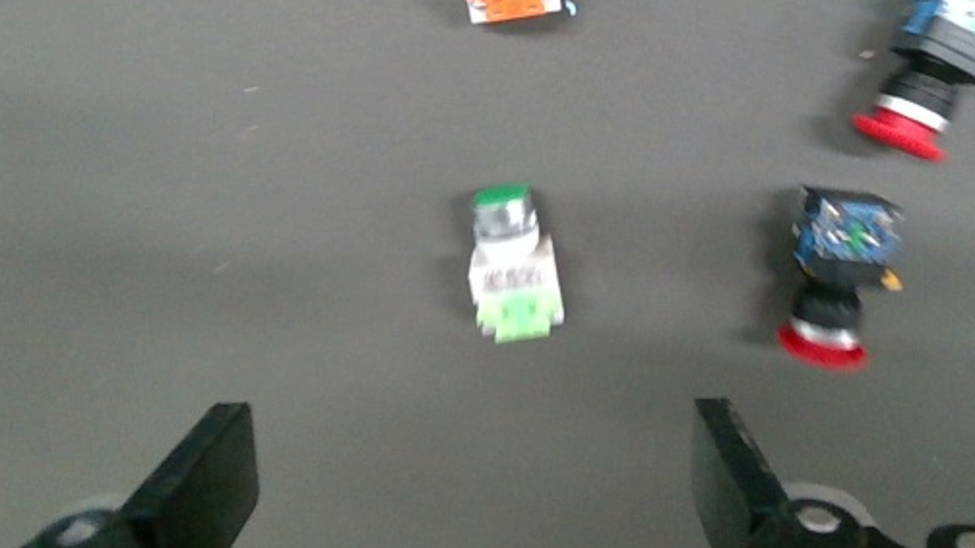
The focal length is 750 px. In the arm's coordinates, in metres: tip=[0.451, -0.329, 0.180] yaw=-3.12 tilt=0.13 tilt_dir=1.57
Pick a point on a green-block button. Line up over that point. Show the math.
Green-block button: pixel (512, 274)
Where the gripper would land: (500, 229)
Offset right in the image ~ 0.006 m
Offset up in the image ~ -0.018 m
Image right, in the arm's axes = (cos(yaw), sin(yaw)) = (cos(-3.12), sin(-3.12)) = (-1.000, -0.022)
Image up, in the arm's axes = (-sin(yaw), cos(yaw)) = (0.022, -1.000)
Move = offset right * image right + offset up * image up = 0.006 * (-1.000, -0.022) + (-0.018) * (0.022, -1.000) = (-0.006, 0.018) m
New position = tip + move = (0.451, -0.329) + (-0.006, 0.018) = (0.445, -0.311) m
Length of the move = sqrt((-0.006)**2 + 0.018**2) = 0.019 m
Lined up already (within 0.02 m)? 0.019 < 0.02, so yes
